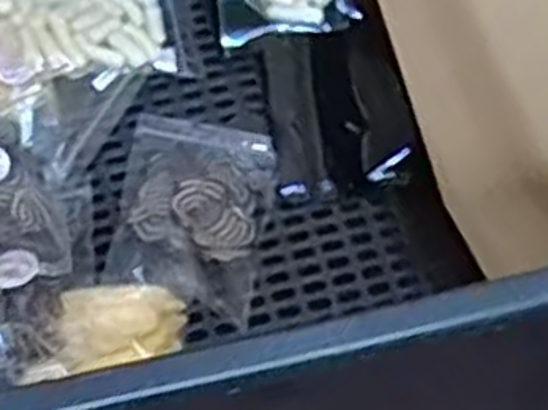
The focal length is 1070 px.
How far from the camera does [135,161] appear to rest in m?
0.703

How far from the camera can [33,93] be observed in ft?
2.272

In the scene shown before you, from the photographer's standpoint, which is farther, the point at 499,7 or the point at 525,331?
the point at 525,331

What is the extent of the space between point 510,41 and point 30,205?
0.303 meters

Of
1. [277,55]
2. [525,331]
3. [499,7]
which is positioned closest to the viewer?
[499,7]

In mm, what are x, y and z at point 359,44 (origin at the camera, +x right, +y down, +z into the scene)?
(60, -112, 745)

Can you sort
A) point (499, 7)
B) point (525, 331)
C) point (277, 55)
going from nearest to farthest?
point (499, 7), point (525, 331), point (277, 55)

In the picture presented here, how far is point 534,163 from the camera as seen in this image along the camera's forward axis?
59.2 cm

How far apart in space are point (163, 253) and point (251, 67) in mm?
154

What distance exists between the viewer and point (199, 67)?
72.8 cm

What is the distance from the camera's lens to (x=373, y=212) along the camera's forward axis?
716 millimetres

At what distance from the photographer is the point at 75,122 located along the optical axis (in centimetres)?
70.1

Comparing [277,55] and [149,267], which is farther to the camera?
[277,55]

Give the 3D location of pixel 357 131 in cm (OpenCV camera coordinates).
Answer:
(5.7, -5.0, 73.1)

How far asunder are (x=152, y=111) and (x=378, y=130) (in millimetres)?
155

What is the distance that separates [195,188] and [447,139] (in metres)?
0.161

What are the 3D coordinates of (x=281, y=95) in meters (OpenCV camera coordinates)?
(0.005, -0.075, 0.727)

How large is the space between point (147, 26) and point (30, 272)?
20.4cm

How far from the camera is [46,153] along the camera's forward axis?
685mm

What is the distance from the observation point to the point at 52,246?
2.082ft

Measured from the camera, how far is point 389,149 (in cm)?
73.2

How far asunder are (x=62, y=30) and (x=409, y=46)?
0.230m

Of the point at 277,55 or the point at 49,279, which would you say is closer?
the point at 49,279
